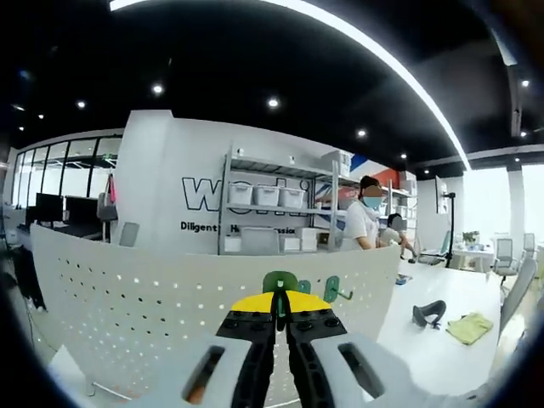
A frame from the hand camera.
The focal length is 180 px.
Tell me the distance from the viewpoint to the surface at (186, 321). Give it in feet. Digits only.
0.5
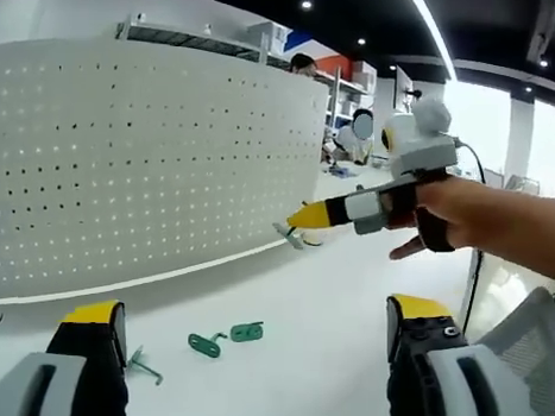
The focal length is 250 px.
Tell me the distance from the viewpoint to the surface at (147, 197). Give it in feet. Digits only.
1.1
